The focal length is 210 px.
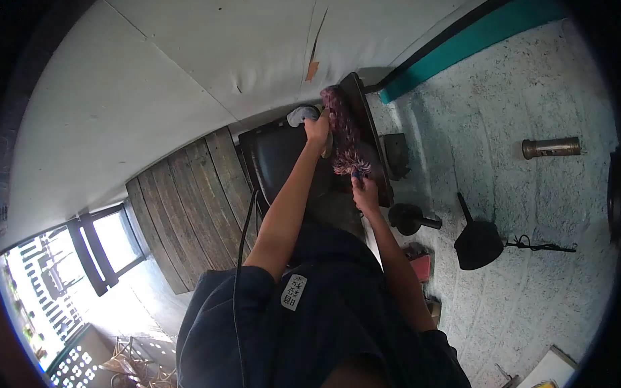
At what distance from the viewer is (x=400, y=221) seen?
93.5 cm

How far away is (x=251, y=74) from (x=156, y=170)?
624 millimetres

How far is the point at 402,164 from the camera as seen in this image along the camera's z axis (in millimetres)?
884

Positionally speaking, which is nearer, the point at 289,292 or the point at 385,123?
the point at 289,292

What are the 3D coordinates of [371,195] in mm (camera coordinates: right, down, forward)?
(157, 3, 512)

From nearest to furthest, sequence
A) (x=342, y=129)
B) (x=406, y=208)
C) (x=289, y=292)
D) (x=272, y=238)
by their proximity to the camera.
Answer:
1. (x=289, y=292)
2. (x=272, y=238)
3. (x=342, y=129)
4. (x=406, y=208)

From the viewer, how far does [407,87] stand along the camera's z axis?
2.326 feet

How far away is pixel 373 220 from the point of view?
485 mm

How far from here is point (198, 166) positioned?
72.8 cm

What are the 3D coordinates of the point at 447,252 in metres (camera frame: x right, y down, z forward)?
(0.640, 0.271, 0.779)

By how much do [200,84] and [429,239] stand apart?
114.0 cm

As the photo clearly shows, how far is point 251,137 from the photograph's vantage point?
959 mm

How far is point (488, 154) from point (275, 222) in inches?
24.95

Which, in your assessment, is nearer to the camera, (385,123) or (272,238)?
(272,238)

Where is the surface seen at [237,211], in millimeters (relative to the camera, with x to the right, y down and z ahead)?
(-289, 67, 772)

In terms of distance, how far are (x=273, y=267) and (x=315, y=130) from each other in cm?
33.1

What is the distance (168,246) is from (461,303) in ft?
4.565

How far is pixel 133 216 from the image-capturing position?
3.201ft

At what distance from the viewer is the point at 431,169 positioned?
788 millimetres

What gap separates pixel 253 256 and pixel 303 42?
42.7 cm

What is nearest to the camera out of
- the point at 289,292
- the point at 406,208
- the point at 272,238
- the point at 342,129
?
the point at 289,292

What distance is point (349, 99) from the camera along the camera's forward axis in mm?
645

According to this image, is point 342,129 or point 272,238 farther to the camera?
point 342,129
